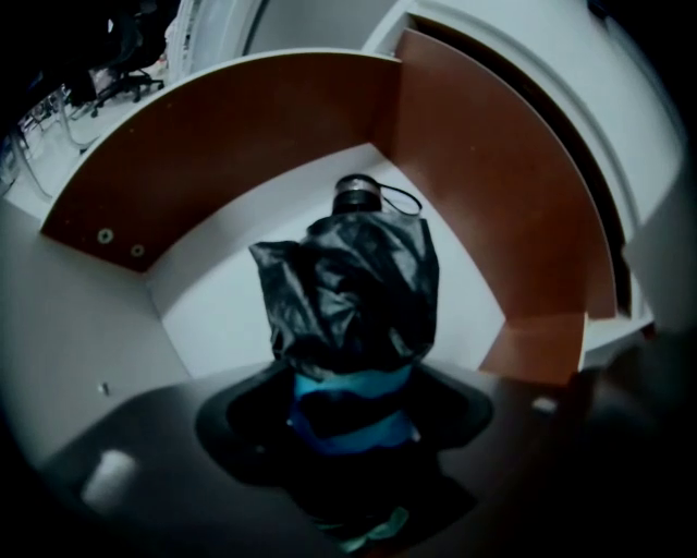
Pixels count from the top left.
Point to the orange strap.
Not in the image

What depth would a depth sensor at the camera report for the thin strap?
14.7 centimetres

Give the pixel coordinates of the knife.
Knife not found

